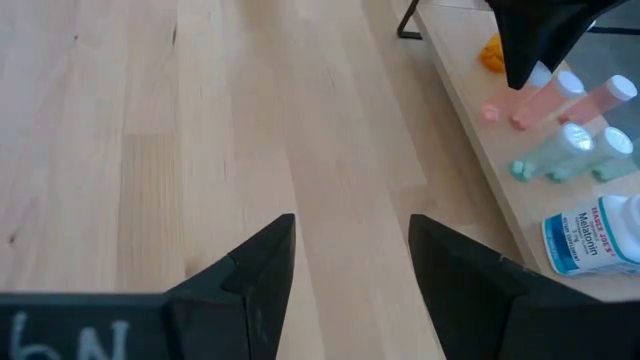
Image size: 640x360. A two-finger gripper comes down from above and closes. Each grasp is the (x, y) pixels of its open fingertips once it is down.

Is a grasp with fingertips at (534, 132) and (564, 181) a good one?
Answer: Yes

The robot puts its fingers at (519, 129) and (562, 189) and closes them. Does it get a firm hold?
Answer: Yes

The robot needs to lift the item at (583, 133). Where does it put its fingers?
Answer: [[528, 133], [568, 179]]

